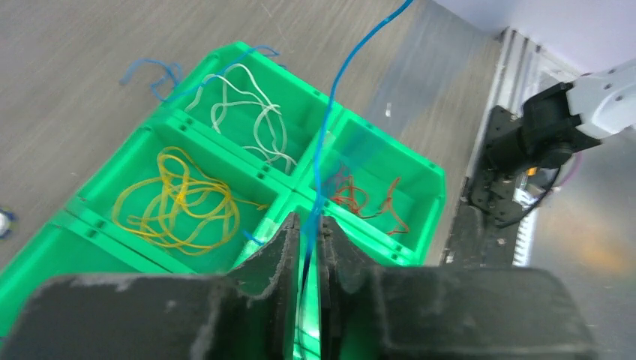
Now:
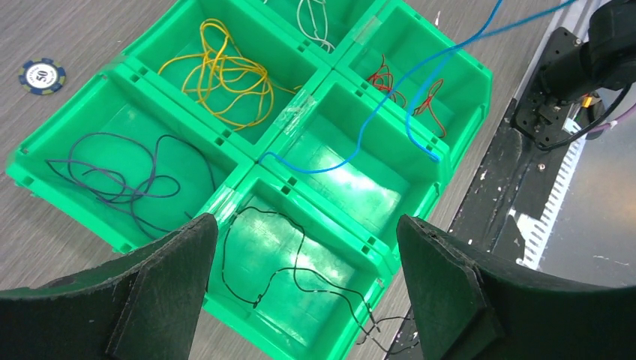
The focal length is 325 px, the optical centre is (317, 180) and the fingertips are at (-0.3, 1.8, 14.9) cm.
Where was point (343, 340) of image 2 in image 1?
out of view
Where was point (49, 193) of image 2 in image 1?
out of view
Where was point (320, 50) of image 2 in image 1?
[280, 173]
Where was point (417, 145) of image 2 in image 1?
[383, 256]
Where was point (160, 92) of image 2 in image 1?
[120, 245]
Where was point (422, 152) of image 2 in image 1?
[388, 262]
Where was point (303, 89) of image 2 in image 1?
[266, 216]
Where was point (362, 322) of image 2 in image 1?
out of view
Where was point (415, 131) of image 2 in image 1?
[379, 241]
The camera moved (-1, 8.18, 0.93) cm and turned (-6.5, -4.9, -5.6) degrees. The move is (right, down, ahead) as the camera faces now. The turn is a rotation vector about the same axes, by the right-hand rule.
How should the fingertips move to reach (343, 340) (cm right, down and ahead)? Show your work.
In image 1: out of view, so can't triangulate
Estimated depth ≈ 30.4 cm
Right of the camera = (x - centre x) · depth / focal length = (343 - 317) · 30.4 / 325 = 2.4 cm
Down from the camera = (y - centre y) · depth / focal length = (340 - 180) · 30.4 / 325 = 15.0 cm
From the fingertips = (right, down, depth) - fingertips = (2.4, 15.0, 30.4) - (-0.3, 1.8, 14.9) = (2.7, 13.2, 15.5) cm
Is that point where the fingertips would close? no
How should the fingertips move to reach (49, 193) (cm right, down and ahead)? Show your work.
In image 1: out of view, so can't triangulate
Estimated depth ≈ 24.3 cm
Right of the camera ≈ -20.3 cm
Down from the camera ≈ 0.9 cm
From the fingertips = (right, down, depth) - fingertips = (-20.3, 0.9, 24.3) - (-0.3, 1.8, 14.9) = (-20.0, -0.9, 9.4) cm
Is that point where the fingertips would close? no
